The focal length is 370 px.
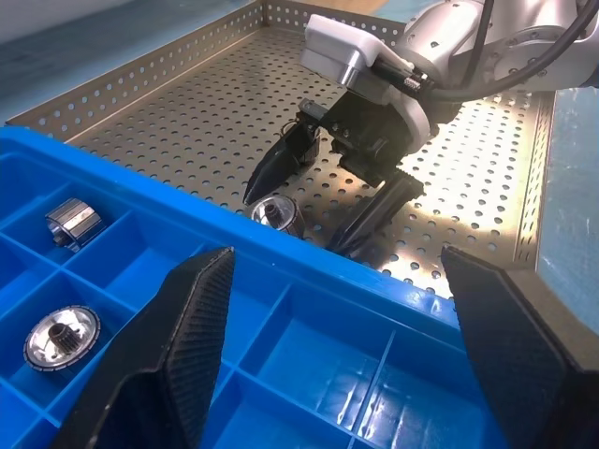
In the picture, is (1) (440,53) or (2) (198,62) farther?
(2) (198,62)

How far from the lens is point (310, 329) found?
0.20 meters

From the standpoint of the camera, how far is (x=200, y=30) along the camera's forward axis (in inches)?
18.06

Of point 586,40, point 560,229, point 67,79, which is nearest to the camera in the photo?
point 586,40

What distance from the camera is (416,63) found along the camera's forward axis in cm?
23.4

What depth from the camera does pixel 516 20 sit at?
0.696 ft

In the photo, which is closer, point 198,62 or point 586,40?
point 586,40

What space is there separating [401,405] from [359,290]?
63mm

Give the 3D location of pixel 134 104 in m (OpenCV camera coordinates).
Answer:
(-0.184, -0.139, 0.405)

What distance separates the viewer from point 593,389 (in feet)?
0.19

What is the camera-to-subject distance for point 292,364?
0.624 feet

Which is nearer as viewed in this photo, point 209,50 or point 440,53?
point 440,53

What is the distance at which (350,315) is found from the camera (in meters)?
0.18

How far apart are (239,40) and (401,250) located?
1.388 feet

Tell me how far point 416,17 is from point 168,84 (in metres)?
0.30

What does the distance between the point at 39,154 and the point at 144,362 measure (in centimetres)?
24.6

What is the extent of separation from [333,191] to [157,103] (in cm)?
24.1

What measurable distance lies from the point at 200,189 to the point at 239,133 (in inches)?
3.46

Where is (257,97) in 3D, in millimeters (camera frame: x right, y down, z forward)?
(-47, -148, 414)

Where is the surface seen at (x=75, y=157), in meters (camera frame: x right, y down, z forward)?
(-0.145, -0.046, 0.234)

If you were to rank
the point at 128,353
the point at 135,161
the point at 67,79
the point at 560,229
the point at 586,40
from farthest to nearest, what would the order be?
the point at 67,79 → the point at 135,161 → the point at 560,229 → the point at 586,40 → the point at 128,353

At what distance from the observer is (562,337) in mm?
62

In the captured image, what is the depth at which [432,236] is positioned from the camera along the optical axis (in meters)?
0.27
